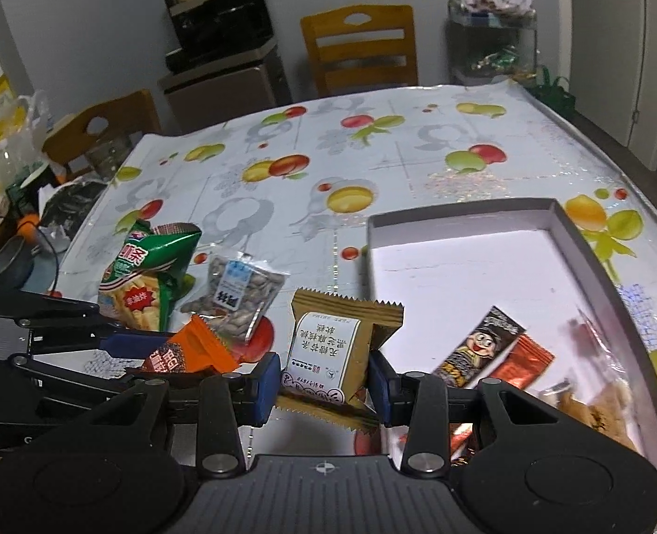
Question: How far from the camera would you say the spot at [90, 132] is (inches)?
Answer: 29.5

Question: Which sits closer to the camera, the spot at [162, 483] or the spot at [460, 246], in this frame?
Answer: spot at [162, 483]

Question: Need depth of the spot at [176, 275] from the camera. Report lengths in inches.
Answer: 12.4

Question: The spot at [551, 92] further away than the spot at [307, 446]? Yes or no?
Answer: Yes.

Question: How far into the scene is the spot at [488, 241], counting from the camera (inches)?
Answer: 12.2

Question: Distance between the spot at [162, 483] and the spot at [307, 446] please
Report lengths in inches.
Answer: 7.6

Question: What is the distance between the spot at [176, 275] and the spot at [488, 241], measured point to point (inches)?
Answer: 11.9

